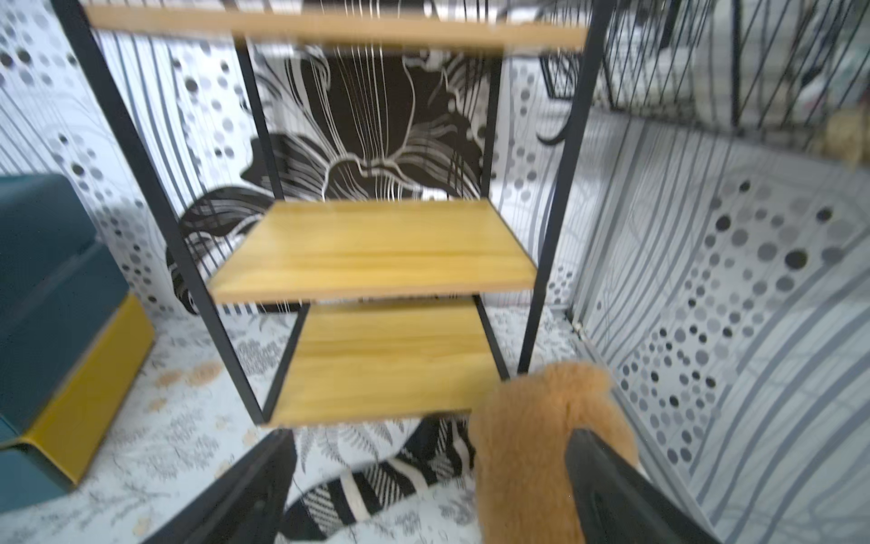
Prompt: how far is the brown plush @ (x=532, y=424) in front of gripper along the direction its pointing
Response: approx. 9.3 cm

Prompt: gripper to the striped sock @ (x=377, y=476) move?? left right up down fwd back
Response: left by 5.2 cm / down by 20.1 cm / forward by 11.4 cm

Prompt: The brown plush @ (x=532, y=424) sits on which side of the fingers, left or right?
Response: right

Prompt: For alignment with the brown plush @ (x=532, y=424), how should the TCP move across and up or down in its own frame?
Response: right by 7.5 cm / down by 10.7 cm

